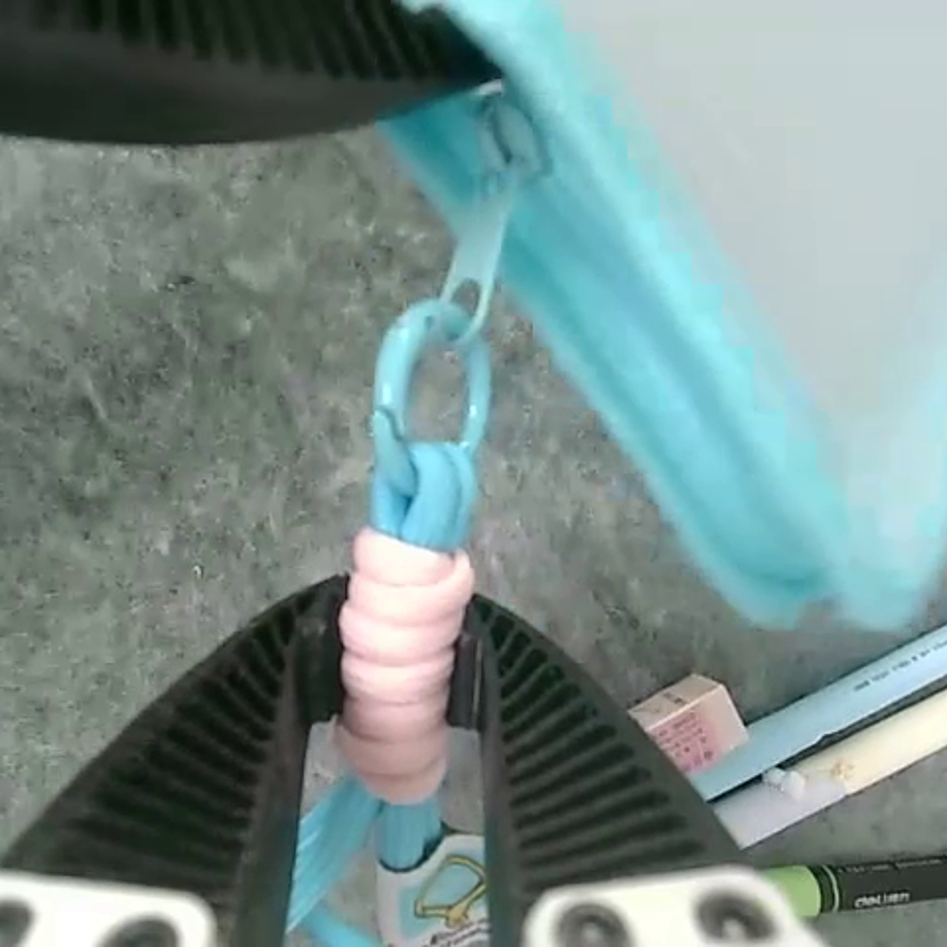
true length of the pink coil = 36 mm.
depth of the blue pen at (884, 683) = 232 mm.
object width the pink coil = 15 mm.
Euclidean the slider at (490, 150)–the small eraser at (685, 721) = 142 mm.
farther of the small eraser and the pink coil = The small eraser.
